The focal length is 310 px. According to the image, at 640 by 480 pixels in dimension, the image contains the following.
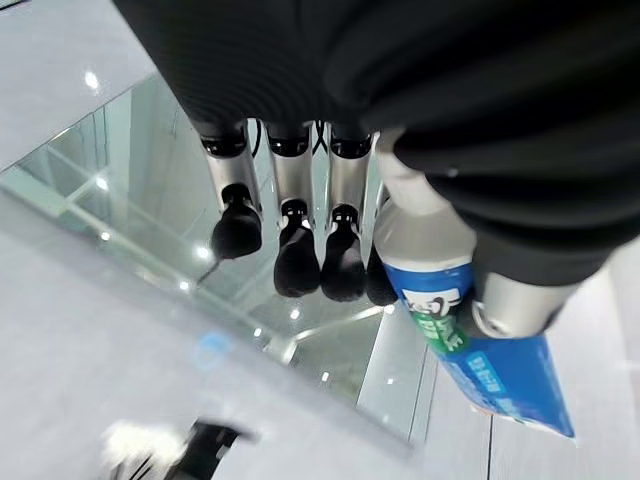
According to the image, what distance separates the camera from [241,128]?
0.114 metres

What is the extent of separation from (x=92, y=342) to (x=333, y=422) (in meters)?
0.373

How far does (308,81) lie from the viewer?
0.069 metres

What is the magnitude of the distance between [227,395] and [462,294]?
44.1cm

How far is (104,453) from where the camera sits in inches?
14.21

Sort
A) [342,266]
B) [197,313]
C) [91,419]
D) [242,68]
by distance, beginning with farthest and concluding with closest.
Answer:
[197,313] > [91,419] > [342,266] > [242,68]

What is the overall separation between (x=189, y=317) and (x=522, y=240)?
478mm

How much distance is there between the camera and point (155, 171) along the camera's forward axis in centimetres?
51.9

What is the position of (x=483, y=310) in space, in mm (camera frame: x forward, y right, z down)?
(95, 48, 16)

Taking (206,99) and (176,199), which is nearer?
(206,99)

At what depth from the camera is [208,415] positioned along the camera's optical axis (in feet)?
1.416

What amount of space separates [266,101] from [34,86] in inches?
24.36

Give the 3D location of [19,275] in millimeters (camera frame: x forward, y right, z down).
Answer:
(379, -371, 20)

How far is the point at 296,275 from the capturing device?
0.119m

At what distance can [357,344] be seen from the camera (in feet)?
2.010

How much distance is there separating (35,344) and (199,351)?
0.601ft

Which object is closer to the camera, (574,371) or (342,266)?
(342,266)

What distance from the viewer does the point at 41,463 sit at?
1.083 ft

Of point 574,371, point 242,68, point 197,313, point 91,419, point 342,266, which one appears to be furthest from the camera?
point 574,371

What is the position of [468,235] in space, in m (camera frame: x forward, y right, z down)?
(0.084, 0.038, -0.006)

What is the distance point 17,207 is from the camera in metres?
0.403

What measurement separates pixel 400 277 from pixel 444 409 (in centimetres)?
68.9

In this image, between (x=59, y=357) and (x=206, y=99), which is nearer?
(x=206, y=99)
